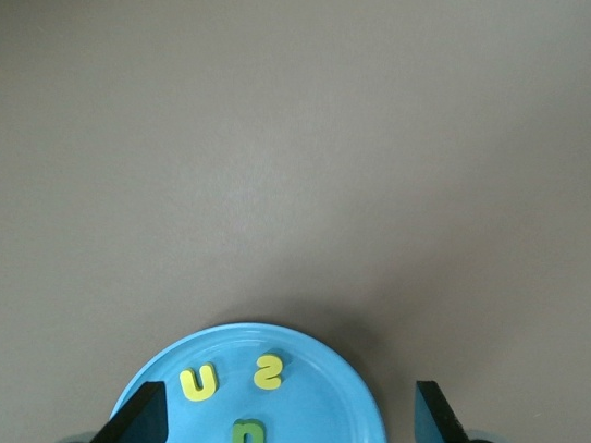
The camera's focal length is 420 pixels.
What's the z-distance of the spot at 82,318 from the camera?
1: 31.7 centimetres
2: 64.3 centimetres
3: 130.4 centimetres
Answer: 1
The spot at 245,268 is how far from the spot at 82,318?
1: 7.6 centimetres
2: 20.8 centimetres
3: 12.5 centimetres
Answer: 3
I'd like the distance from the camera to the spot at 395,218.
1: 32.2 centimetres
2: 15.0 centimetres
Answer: 1
